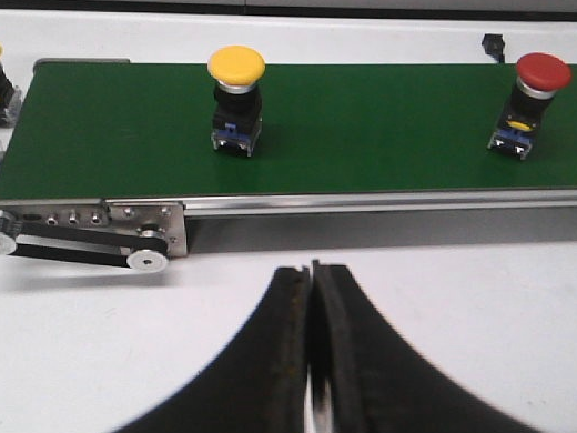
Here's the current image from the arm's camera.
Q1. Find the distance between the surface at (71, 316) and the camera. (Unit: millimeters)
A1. Depth: 400 mm.

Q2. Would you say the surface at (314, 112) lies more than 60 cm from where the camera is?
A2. No.

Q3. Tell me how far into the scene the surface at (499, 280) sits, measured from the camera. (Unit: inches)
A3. 17.1 in, roughly.

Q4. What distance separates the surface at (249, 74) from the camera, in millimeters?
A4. 353 mm, roughly.

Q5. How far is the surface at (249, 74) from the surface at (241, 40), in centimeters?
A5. Around 27.5 cm, point to point.

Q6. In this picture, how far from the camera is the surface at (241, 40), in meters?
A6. It's 0.606 m away.

